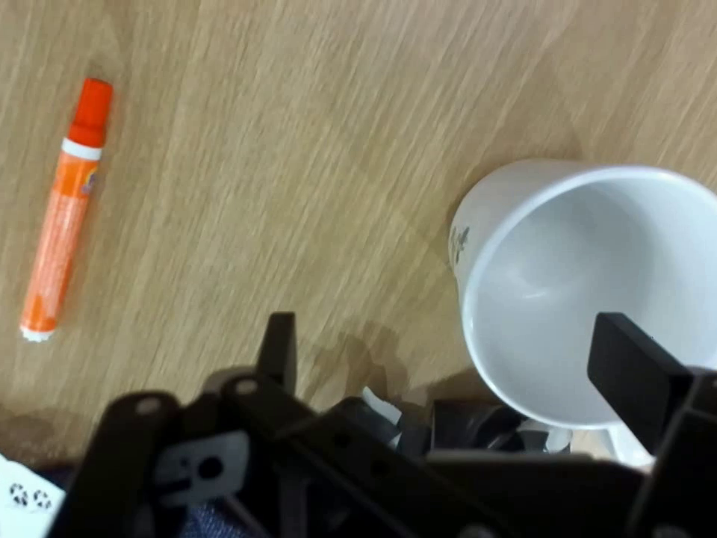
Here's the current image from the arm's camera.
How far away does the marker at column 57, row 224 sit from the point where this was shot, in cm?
24.3 cm.
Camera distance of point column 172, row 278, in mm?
267 mm.
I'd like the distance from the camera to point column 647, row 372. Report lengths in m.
0.134 m.
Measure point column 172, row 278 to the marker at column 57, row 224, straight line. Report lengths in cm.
5.6 cm.
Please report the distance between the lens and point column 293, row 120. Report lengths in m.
0.242 m.
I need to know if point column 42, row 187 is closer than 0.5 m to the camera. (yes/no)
Yes.
